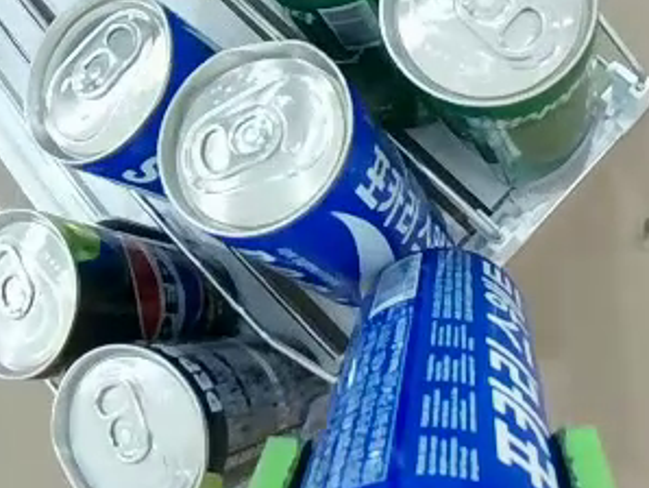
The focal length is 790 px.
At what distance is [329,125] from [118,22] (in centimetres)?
7.2

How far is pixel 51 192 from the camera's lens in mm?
375

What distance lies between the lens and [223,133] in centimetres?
18.6

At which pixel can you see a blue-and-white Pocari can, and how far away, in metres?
(436, 406), 0.132 metres

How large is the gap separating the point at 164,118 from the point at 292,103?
0.106ft

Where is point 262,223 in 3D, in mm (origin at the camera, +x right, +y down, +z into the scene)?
(-15, -5, 184)

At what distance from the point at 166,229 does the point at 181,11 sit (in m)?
0.106

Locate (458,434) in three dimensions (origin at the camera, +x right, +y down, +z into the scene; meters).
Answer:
(0.021, 0.031, 0.123)

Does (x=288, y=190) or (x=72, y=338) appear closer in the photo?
(x=288, y=190)

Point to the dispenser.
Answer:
[602, 123]

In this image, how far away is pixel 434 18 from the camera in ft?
0.591

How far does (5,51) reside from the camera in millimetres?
395

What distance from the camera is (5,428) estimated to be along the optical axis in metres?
0.381

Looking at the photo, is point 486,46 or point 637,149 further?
point 637,149

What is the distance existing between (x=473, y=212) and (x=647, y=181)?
0.235 feet

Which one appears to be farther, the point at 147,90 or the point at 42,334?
the point at 42,334

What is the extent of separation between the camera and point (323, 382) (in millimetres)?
313

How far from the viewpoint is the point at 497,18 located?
0.176 m

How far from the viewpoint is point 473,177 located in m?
0.309
